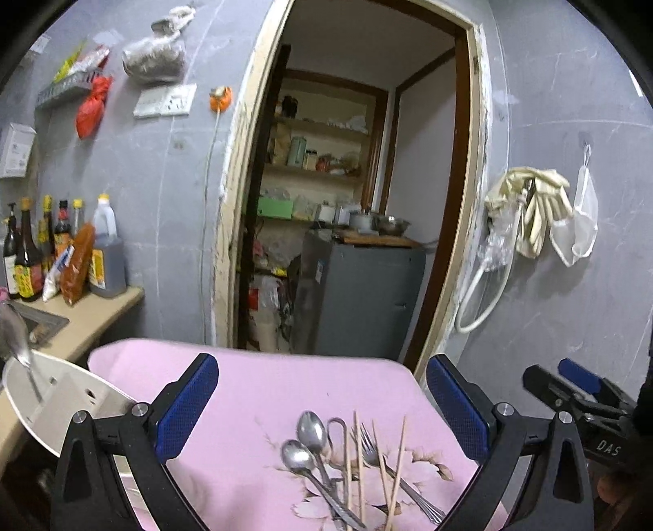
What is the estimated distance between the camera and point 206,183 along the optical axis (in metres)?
0.522

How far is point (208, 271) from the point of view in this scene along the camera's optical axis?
1.940ft

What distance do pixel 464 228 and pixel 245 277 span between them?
1167 millimetres

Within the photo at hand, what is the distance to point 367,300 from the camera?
3.684 ft

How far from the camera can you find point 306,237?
1422 millimetres

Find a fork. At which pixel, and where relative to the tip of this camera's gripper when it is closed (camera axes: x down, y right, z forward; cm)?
(370, 442), offset (16.9, 6.2, 14.4)

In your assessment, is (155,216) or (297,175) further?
(297,175)

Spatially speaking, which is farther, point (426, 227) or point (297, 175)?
point (297, 175)

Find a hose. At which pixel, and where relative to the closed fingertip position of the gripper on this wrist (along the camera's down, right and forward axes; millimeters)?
(508, 267), offset (-84, 542, 455)

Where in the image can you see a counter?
(94, 318)

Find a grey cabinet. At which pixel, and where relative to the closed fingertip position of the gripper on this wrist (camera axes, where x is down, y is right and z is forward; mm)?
[358,294], offset (8, 159, 967)

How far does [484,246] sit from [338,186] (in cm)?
151.1

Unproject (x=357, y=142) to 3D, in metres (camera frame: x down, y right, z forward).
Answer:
(-1.161, 0.286, 1.808)

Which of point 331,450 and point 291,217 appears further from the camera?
point 291,217

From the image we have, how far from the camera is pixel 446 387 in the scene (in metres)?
0.087

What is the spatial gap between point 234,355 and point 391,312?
945 mm

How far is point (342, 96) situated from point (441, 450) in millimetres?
2224

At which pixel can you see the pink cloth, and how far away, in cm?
[261,380], 34.6 cm

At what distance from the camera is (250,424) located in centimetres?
27.4

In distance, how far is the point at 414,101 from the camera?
126.3 cm

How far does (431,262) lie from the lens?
3.705 ft

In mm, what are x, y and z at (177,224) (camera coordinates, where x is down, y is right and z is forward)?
(-147, -358, 536)

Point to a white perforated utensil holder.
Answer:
[61, 391]
